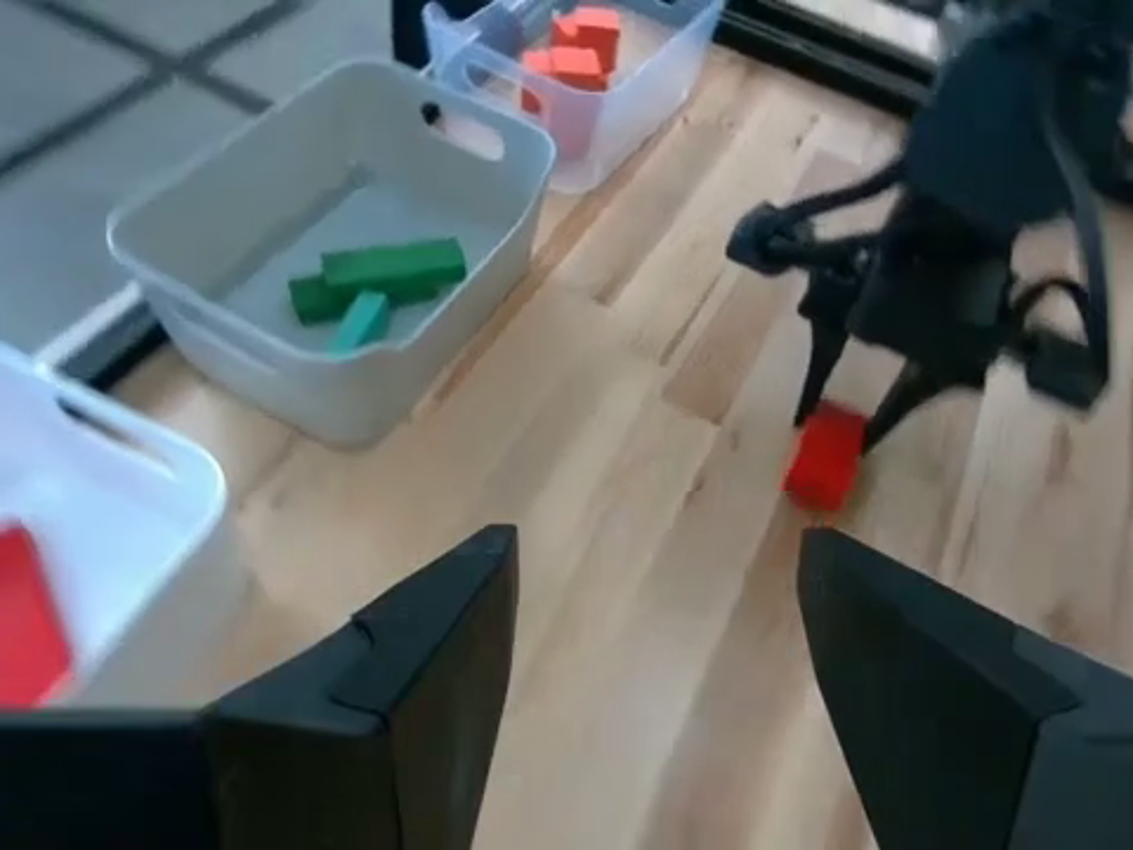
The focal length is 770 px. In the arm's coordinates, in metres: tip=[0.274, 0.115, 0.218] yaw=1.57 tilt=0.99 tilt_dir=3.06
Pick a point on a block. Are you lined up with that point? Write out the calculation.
Block: at (17, 652)
Spot straight below the gripper: (555, 836)
Gap right in the picture ≈ -0.212 m
Gap up in the picture ≈ 0.056 m
Picture right, in the arm's axes = (cos(yaw), sin(yaw)) = (cos(1.57), sin(1.57)) = (0.001, 1.000)
Picture up, in the arm's axes = (-sin(yaw), cos(yaw)) = (-1.000, 0.001)
Move = gap right × picture right + gap up × picture up = -0.212 × (0.001, 1.000) + 0.056 × (-1.000, 0.001) = (-0.056, -0.212) m
Goal = tip + move = (0.274, 0.115) + (-0.056, -0.212) = (0.218, -0.097) m
Distance to move = √((-0.056)² + (-0.212)²) = 0.219 m
Lined up (within 0.02 m)? 0.219 ≥ 0.02, so no
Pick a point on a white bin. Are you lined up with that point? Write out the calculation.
White bin: at (338, 178)
Spot straight below the gripper: (555, 836)
Gap right in the picture ≈ -0.147 m
Gap up in the picture ≈ 0.352 m
Picture right, in the arm's axes = (cos(yaw), sin(yaw)) = (cos(1.57), sin(1.57)) = (0.001, 1.000)
Picture up, in the arm's axes = (-sin(yaw), cos(yaw)) = (-1.000, 0.001)
Move = gap right × picture right + gap up × picture up = -0.147 × (0.001, 1.000) + 0.352 × (-1.000, 0.001) = (-0.352, -0.147) m
Goal = tip + move = (0.274, 0.115) + (-0.352, -0.147) = (-0.078, -0.032) m
Distance to move = √((-0.352)² + (-0.147)²) = 0.381 m
Lined up (within 0.02 m)? 0.381 ≥ 0.02, so no
